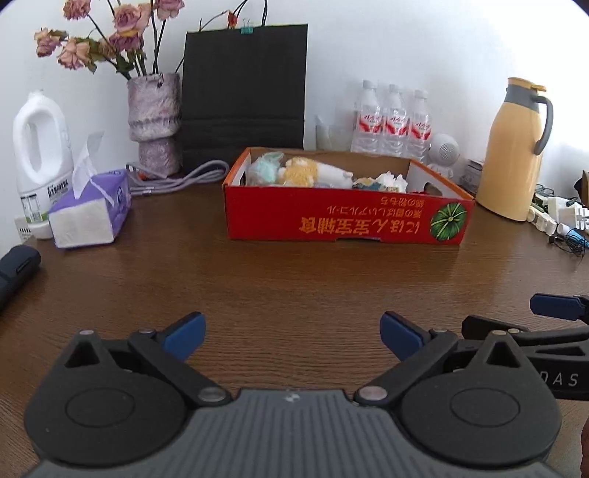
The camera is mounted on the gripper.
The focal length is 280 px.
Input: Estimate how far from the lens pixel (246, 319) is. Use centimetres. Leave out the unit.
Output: 22.1
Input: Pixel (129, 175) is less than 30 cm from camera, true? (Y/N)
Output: N
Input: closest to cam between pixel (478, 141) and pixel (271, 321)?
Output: pixel (271, 321)
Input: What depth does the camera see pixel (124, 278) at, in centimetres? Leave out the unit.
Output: 25.5
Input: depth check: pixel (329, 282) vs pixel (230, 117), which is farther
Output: pixel (230, 117)
